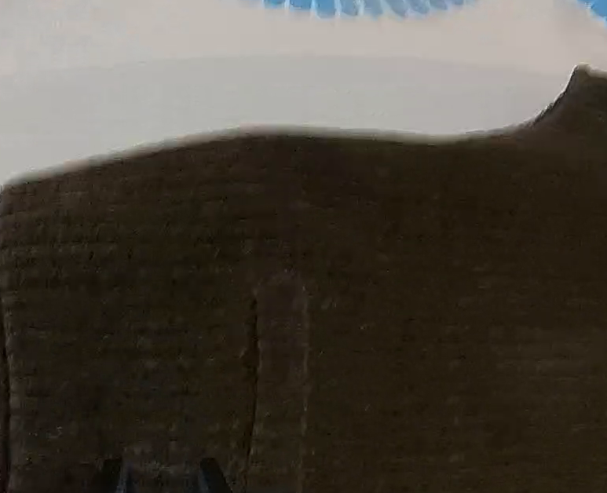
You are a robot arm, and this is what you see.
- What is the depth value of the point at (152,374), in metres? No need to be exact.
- 0.14 m.
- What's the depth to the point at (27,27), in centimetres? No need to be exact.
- 28 cm.
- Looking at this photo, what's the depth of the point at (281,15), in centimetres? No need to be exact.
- 31 cm.
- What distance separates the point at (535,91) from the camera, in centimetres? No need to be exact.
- 32 cm.
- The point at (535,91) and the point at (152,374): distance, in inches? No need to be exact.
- 11 in.
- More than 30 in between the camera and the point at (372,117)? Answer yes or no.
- No.
